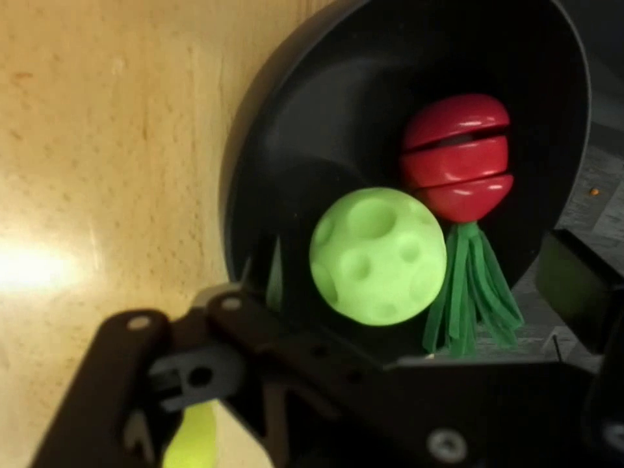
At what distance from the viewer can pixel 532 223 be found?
0.242m

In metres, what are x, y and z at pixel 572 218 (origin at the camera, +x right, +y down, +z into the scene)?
(1.022, -0.062, 1.803)

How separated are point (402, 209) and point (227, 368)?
0.387ft

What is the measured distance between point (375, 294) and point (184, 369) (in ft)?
0.357

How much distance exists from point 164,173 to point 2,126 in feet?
0.186

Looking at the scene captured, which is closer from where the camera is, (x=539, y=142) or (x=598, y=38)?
(x=539, y=142)

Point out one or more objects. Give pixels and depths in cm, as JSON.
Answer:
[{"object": "bowl", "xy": [328, 111], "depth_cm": 22.3}, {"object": "ball", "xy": [379, 257], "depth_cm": 20.3}]

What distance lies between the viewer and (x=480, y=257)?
23.6 cm

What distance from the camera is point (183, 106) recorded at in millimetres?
196

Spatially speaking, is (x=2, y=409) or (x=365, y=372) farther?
(x=2, y=409)

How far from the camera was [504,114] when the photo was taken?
8.39 inches

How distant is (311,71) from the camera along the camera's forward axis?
210 mm

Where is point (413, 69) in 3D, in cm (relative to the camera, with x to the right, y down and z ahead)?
(4.9, -7.9, 22.7)

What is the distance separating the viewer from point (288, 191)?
23.3cm

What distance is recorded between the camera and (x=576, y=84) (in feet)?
0.668

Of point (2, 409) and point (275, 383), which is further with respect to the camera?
point (2, 409)

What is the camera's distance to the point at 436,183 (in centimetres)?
22.0

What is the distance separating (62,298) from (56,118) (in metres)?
0.078
